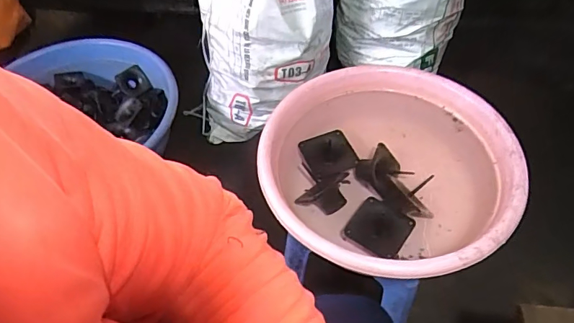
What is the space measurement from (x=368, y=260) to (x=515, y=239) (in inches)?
41.15

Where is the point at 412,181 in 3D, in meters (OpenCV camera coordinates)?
(0.232, 0.037, 0.837)

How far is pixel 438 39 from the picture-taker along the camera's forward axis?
4.848ft

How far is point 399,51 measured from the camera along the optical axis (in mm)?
1470

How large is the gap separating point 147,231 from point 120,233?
2.0 cm

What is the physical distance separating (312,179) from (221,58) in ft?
2.25

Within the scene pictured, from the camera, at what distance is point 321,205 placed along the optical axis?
797mm

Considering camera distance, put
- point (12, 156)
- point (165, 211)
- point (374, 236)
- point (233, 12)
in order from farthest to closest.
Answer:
point (233, 12) → point (374, 236) → point (165, 211) → point (12, 156)

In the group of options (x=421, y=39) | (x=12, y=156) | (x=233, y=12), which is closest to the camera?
(x=12, y=156)

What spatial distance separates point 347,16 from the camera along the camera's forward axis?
146.0 cm

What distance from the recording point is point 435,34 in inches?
56.18

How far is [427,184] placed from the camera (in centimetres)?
82.1

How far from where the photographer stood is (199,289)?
0.884 ft

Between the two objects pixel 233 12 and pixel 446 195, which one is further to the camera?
pixel 233 12

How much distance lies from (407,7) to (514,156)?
741 millimetres

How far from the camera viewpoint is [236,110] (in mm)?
1447

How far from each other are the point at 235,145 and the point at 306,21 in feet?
1.63

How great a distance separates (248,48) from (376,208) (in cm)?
69.3

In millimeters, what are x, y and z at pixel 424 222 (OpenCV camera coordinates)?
(233, 103, 770)

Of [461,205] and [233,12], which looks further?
[233,12]

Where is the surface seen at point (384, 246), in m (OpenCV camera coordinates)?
(0.164, 0.142, 0.761)

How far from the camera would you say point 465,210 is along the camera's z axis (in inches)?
30.77

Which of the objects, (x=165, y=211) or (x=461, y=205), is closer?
(x=165, y=211)
